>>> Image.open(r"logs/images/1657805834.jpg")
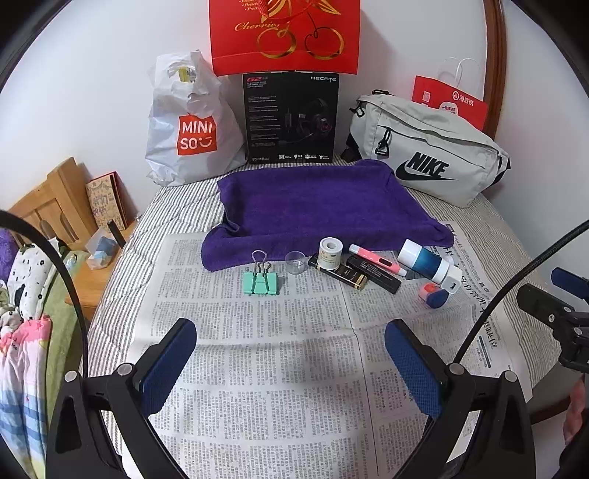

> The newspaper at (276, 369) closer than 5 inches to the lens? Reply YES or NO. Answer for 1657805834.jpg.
NO
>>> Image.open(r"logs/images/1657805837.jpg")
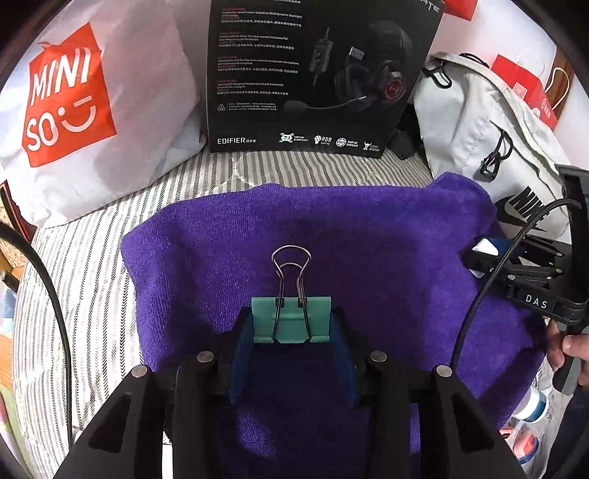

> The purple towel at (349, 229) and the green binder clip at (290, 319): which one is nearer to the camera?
The green binder clip
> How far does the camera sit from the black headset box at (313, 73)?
6.1 inches
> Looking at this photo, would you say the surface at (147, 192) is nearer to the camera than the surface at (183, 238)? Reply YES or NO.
NO
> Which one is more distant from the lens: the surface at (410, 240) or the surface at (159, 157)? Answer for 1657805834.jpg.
The surface at (159, 157)
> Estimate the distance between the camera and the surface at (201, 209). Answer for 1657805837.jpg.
4.9 inches
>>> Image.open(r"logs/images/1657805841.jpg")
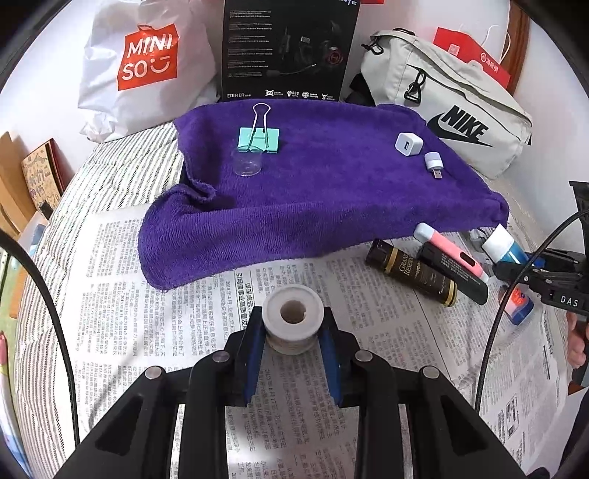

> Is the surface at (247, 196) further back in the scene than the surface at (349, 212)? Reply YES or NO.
YES
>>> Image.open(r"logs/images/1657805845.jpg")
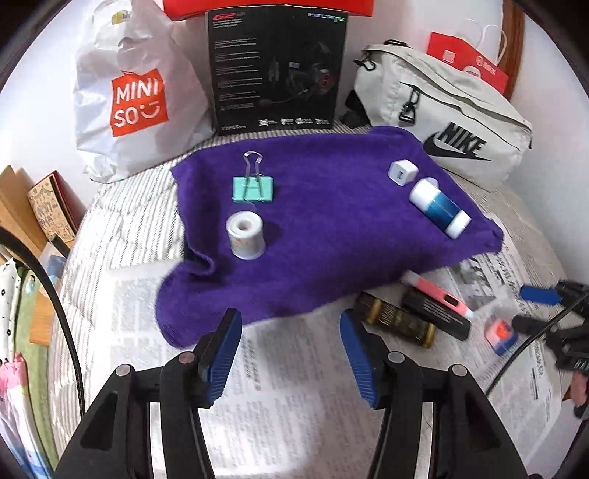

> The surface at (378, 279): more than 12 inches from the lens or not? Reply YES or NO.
NO
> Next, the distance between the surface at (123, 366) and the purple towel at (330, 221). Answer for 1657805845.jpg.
8.3 inches
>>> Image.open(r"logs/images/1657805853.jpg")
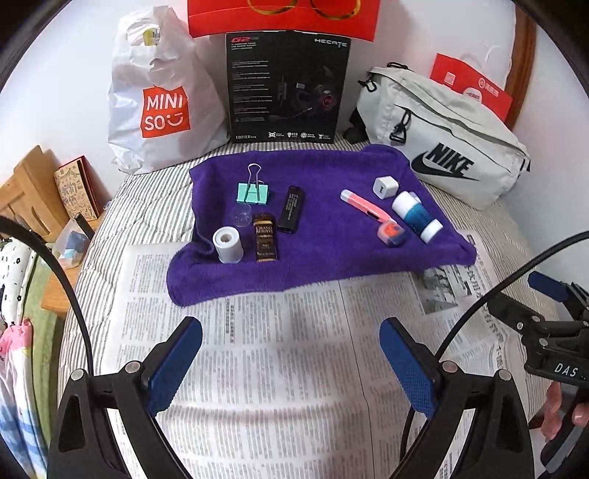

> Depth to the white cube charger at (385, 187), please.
12.0 inches
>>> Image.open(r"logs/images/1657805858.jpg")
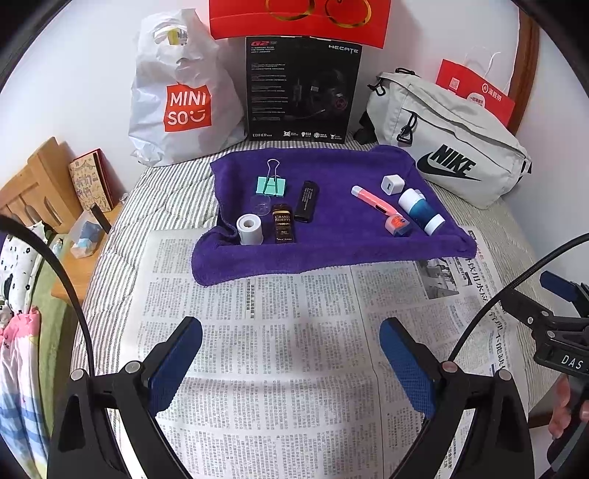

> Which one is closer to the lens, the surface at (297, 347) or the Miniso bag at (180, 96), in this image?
The surface at (297, 347)
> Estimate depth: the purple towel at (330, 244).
9.4 inches
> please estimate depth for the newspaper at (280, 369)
7.6 inches
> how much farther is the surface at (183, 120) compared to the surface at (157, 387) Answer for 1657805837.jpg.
3.9 inches
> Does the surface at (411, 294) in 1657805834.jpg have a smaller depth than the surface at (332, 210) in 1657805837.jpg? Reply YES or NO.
NO
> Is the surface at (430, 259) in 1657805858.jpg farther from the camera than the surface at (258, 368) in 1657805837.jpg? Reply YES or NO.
YES
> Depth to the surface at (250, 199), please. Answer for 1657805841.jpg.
6.9 inches
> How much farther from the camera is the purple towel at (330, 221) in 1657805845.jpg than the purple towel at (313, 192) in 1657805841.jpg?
1.6 inches
